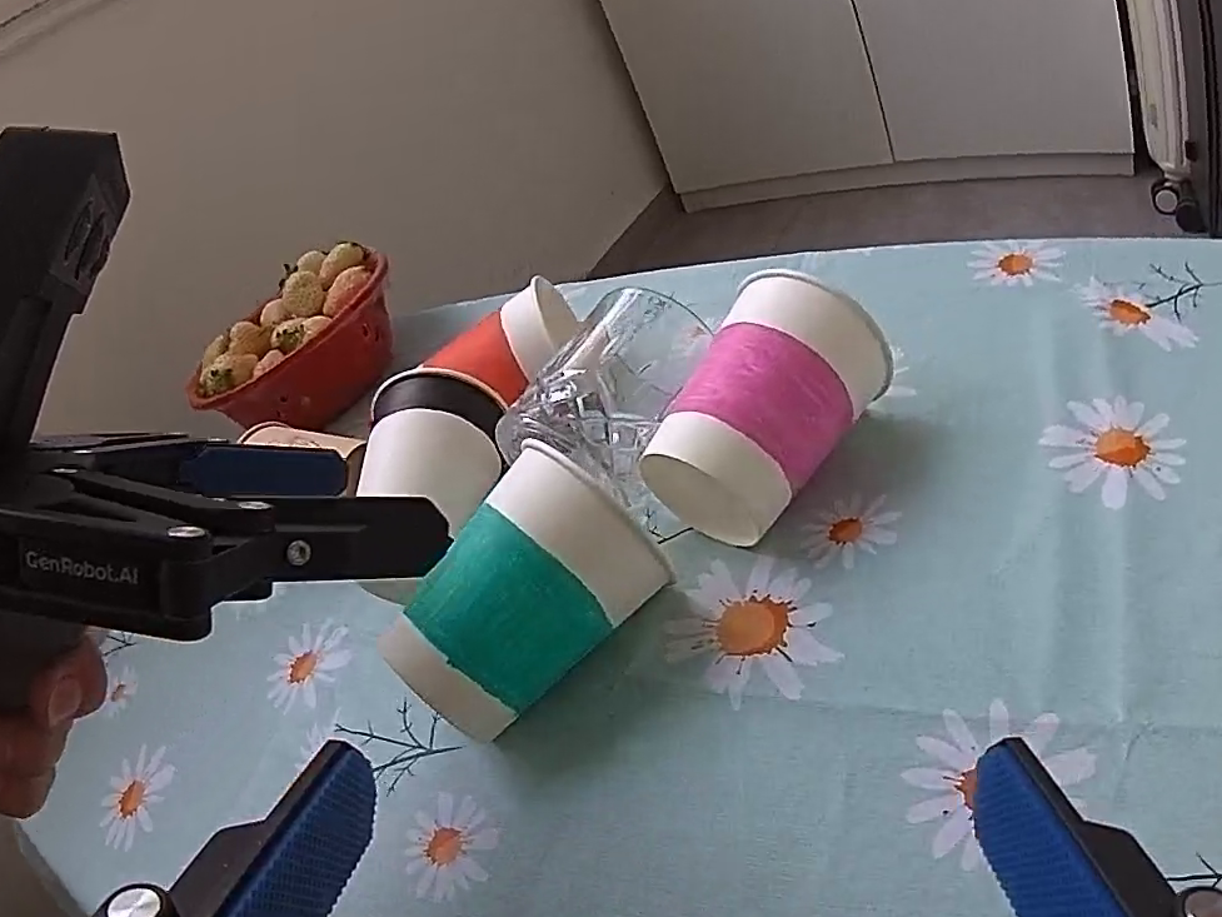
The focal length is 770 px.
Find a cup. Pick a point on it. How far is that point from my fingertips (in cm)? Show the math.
Where the fingertips would meet: pixel (673, 755), depth ≈ 12.9 cm
Cup: pixel (548, 566), depth ≈ 24.5 cm
Forward = object depth - fingertip depth = 24.5 - 12.9 = 11.6 cm
Right of the fingertips ≈ -3.9 cm
Down from the fingertips ≈ -2.9 cm
Straight-line distance = √(forward² + right² + down²) = √(11.6² + (-3.9)² + (-2.9)²) = 12.6 cm
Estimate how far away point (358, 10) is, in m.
0.852
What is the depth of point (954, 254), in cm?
39.2
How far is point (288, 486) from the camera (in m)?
0.244
